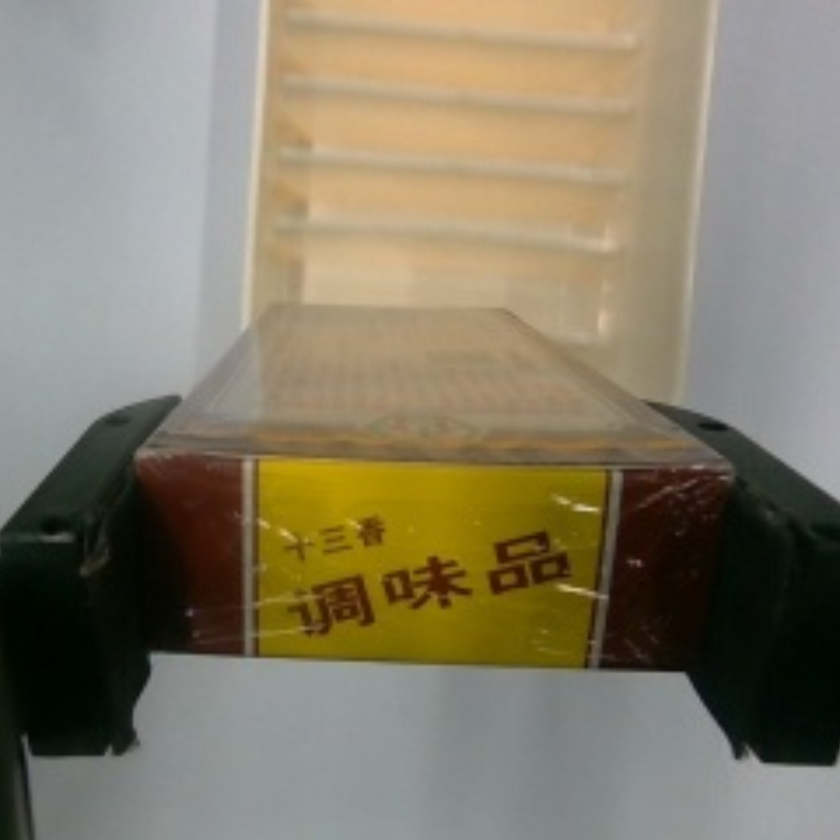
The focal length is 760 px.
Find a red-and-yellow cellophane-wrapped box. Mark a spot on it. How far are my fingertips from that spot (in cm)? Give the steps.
Where the fingertips would meet: at (388, 463), depth ≈ 11.2 cm
Red-and-yellow cellophane-wrapped box: at (425, 502), depth ≈ 7.6 cm
Ahead = object depth − fingertip depth = 7.6 − 11.2 = -3.6 cm
Right of the fingertips ≈ 0.1 cm
Down from the fingertips ≈ 0.2 cm
Total distance = √(ahead² + right² + down²) = √((-3.6)² + 0.1² + 0.2²) = 3.6 cm
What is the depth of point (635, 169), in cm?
26.3
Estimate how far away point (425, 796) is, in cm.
34.6
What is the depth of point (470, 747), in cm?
34.4
